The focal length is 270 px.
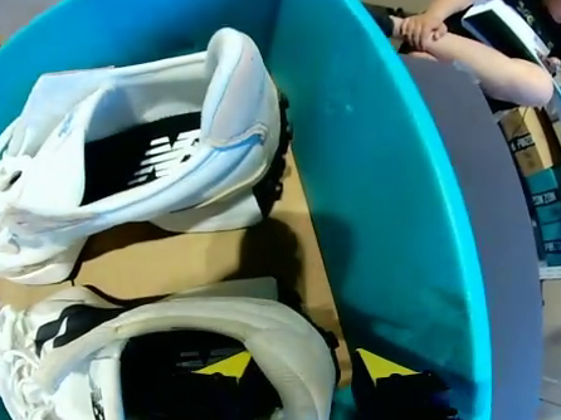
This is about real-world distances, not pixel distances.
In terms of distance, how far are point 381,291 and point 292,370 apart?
6.5 centimetres

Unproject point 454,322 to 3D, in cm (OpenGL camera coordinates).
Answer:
(5.8, -3.6, -6.8)

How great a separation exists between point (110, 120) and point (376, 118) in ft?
0.514

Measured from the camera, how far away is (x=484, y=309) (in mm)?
61

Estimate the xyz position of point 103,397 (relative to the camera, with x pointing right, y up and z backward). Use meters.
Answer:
(-0.074, -0.069, -0.067)

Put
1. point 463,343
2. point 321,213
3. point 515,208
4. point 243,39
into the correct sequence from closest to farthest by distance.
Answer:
point 463,343 → point 243,39 → point 321,213 → point 515,208

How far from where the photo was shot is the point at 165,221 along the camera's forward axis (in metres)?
0.167

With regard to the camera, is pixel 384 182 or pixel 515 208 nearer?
pixel 384 182

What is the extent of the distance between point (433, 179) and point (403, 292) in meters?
0.053

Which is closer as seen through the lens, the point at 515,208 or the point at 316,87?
the point at 316,87

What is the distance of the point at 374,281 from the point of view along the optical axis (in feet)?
0.406

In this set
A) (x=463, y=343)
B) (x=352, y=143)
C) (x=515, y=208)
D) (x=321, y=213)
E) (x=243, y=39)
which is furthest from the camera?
(x=515, y=208)

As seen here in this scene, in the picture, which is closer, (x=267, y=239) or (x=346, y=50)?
(x=346, y=50)

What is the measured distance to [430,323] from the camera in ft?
0.267

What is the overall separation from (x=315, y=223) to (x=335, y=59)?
11.9 centimetres

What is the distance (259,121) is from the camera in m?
0.106

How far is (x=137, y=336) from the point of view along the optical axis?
8.9cm

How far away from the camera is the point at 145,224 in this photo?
0.186 meters

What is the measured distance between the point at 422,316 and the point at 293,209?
0.132 metres

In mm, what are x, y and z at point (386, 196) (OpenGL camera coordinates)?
(41, 6, -99)

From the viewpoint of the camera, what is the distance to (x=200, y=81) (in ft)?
0.426

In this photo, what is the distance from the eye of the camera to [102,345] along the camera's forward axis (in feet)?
0.266

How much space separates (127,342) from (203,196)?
0.244 feet
